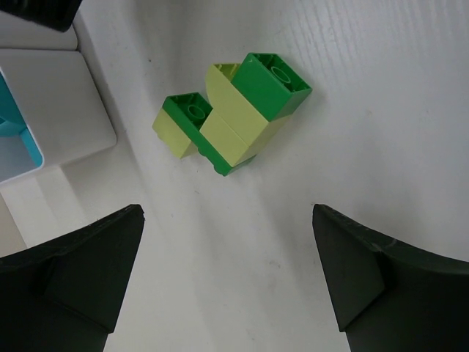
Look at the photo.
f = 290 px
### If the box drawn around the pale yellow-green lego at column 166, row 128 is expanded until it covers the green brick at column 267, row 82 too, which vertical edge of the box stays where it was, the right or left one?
Left.

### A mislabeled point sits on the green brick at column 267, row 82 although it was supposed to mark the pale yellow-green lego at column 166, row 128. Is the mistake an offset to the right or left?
Right.

